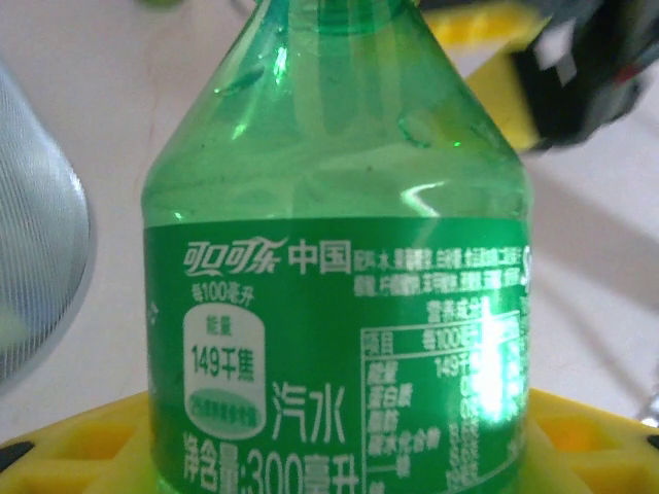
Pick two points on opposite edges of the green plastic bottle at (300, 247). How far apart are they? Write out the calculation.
True size ≈ 6.2 cm
Edge pixels: (145, 247), (528, 247)
Size in the image = 528 - 145 = 383 px
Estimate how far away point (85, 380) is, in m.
0.235
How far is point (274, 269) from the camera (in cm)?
5.2
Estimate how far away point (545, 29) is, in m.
0.119
